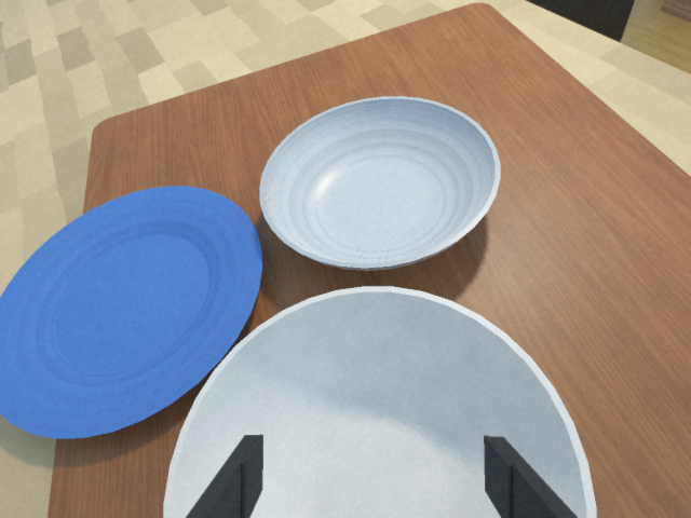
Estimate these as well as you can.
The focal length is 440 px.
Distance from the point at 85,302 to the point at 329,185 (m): 0.189
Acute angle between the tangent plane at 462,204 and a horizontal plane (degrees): 36
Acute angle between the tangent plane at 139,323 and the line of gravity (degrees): 90
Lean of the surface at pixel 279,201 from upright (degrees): 38
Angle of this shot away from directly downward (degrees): 37
